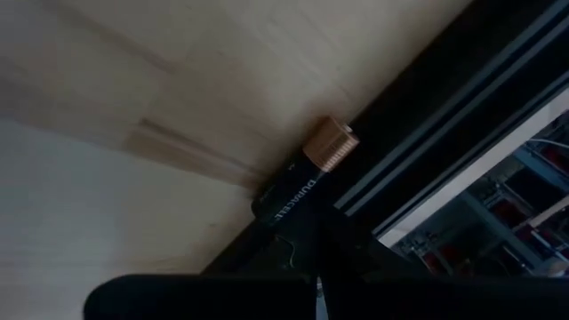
Input: How would you describe where the copper-topped battery @ column 306, row 181 is, relative to the fingers, on all three gripper axes?
Output: left 0.3 cm, then up 1.1 cm, then forward 0.3 cm
